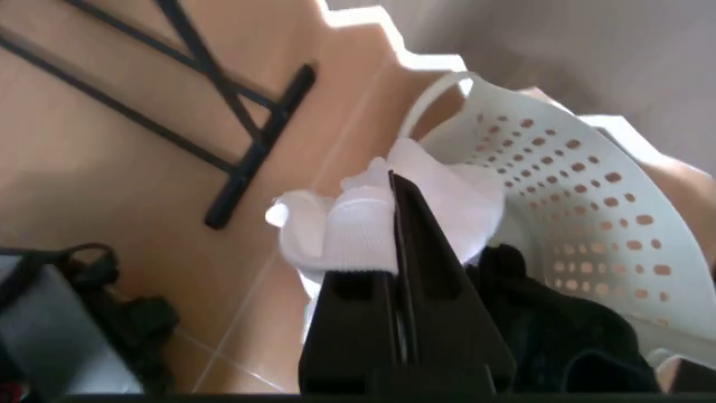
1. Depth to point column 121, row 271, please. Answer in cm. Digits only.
72.8
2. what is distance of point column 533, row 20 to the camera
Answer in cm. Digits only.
61.7
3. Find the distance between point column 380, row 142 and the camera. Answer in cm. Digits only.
79.9
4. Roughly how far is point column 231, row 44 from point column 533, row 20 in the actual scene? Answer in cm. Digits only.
63.1
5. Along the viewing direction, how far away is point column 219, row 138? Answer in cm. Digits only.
78.7
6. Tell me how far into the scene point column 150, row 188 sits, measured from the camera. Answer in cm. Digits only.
76.2
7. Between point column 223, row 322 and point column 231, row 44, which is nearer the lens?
point column 223, row 322
